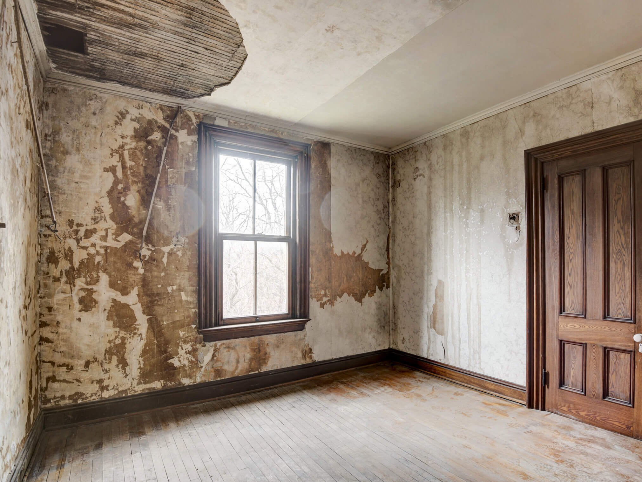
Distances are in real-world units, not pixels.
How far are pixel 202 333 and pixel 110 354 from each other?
0.75 m

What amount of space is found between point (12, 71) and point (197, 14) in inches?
42.1

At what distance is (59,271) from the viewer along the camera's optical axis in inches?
116

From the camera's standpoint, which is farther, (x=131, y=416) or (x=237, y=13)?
(x=131, y=416)

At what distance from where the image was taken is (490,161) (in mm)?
3663

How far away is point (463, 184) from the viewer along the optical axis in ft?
12.9

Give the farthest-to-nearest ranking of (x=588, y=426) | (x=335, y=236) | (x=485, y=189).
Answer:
(x=335, y=236) > (x=485, y=189) > (x=588, y=426)

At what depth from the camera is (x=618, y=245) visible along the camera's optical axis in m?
2.72

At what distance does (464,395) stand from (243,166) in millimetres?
3277

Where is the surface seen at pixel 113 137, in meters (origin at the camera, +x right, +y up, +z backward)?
(-1.79, 0.90, -3.20)

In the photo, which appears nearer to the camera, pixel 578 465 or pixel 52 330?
pixel 578 465

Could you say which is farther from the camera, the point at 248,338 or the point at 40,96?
the point at 248,338

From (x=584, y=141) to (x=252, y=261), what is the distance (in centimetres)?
328

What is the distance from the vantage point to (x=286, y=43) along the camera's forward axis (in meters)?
2.49

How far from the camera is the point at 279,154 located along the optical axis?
4120mm

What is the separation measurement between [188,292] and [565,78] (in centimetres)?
386

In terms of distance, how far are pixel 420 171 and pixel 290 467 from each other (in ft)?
11.5

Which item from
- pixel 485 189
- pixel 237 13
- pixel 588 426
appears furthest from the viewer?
pixel 485 189

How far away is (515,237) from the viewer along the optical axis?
342 cm

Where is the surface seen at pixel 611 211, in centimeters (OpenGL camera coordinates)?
(230, 23, -277)

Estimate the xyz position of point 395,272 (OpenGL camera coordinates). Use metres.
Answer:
(1.02, -0.42, -4.86)

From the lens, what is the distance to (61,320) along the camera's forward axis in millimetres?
2946

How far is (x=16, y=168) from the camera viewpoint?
2237 millimetres
